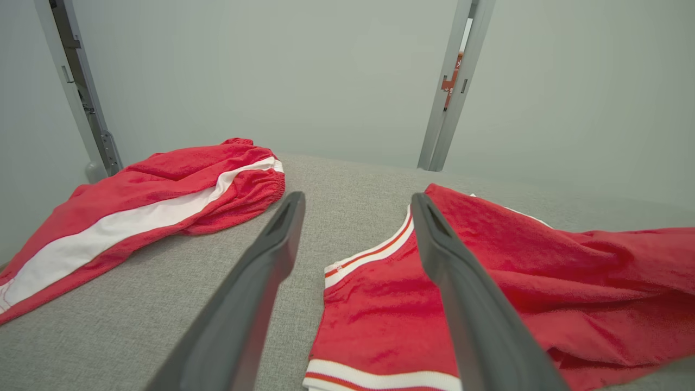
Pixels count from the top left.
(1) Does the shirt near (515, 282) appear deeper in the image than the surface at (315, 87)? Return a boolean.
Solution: false
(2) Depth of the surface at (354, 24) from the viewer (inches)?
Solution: approximately 24.5 in
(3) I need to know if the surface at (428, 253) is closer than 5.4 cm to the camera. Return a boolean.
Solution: false
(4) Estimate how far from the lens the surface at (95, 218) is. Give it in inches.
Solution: approximately 9.4 in
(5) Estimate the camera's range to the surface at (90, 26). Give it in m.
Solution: approximately 0.658 m
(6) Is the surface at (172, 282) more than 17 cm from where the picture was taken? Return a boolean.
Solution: true
